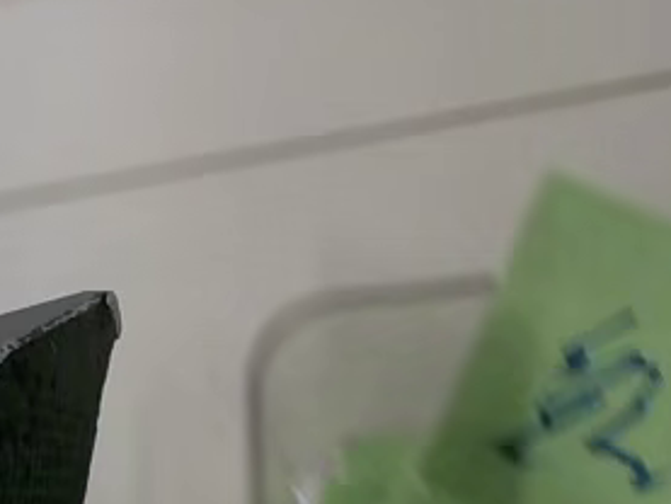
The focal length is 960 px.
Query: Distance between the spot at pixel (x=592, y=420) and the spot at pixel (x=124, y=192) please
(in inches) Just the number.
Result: 5.5
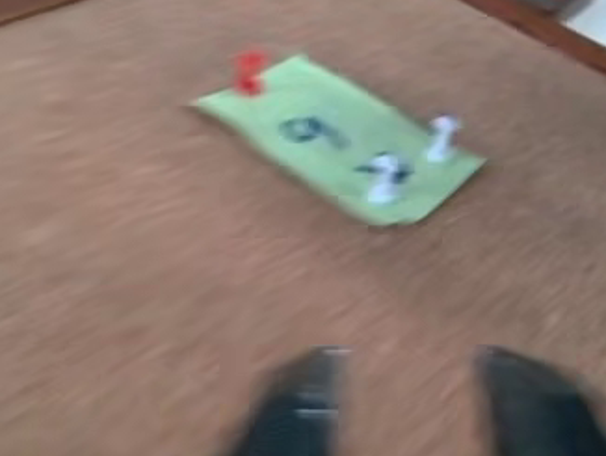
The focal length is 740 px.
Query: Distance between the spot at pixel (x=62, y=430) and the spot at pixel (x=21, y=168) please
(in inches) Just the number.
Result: 3.2
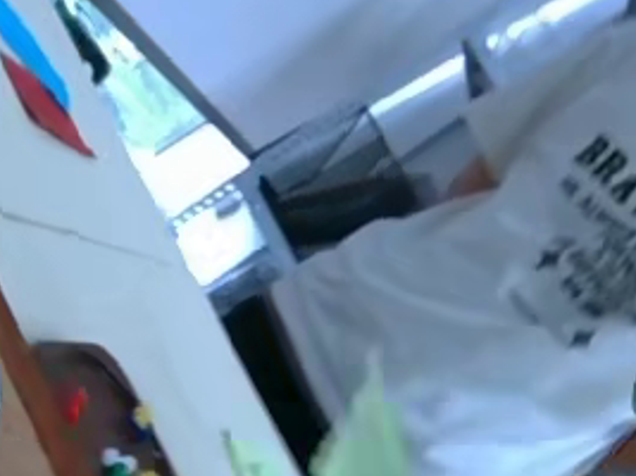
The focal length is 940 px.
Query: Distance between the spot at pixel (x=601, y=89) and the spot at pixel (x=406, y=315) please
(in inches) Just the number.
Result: 12.9
